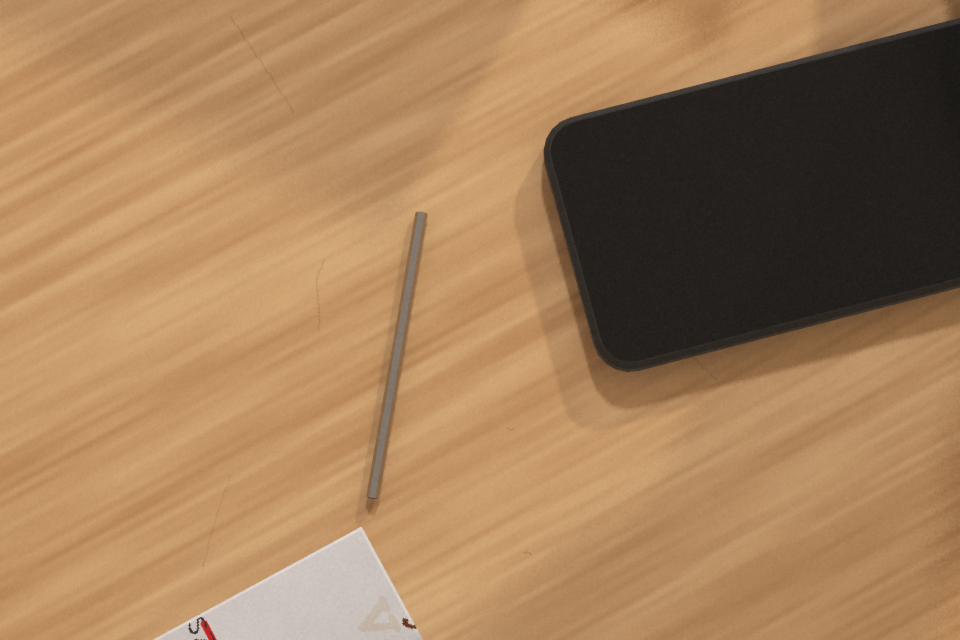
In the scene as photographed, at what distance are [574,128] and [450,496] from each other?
11.1cm

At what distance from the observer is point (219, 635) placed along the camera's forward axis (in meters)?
0.94

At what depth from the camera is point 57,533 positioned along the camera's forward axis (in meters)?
0.97

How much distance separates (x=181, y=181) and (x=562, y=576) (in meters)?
0.16

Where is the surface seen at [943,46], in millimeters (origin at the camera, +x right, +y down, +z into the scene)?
(133, -78, 985)

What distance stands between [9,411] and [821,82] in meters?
0.25

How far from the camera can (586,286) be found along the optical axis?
972mm

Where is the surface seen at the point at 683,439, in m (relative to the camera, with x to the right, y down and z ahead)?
(0.058, 0.034, 0.973)

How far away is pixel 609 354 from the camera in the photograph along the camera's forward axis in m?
0.97

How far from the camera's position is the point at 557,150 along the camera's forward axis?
97.9 centimetres

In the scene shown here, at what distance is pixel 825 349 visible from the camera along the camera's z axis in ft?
3.21

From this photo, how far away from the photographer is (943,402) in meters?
0.97

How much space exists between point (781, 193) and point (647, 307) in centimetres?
5.1

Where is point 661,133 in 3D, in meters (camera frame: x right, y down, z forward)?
(0.052, -0.053, 0.980)

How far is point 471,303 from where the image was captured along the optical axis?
979 mm

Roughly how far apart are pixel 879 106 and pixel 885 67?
0.01m

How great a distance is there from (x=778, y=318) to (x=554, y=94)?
92mm

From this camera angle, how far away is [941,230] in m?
0.97
